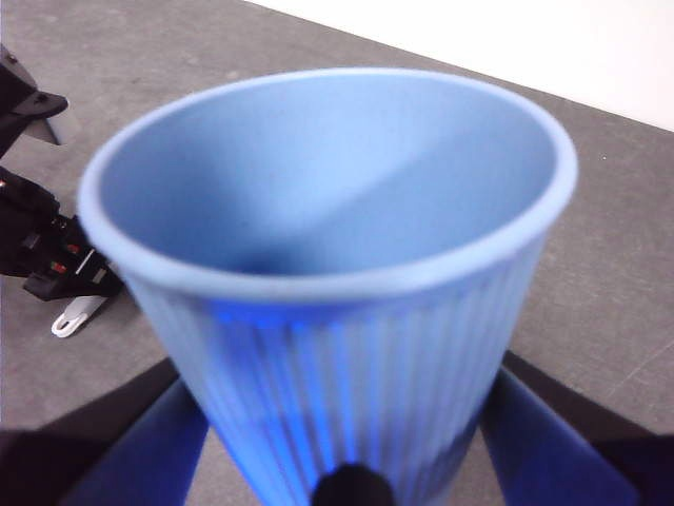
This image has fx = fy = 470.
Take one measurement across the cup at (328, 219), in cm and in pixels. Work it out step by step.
Real size: about 8.2 cm
Edge pixels: (328, 70), (328, 470)
Size in the image = 470 - 70 = 400 px
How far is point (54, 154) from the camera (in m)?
0.505
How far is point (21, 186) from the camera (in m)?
0.311
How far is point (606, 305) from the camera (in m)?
0.441
